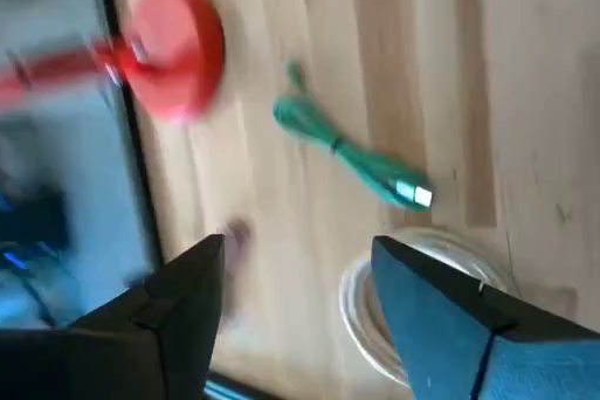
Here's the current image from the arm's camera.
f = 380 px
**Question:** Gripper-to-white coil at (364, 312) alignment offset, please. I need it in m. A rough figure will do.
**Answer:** 0.08 m right and 0.17 m down

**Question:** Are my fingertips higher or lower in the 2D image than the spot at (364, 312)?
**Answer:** higher

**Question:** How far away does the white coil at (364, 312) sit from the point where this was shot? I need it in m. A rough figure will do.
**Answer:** 0.35 m

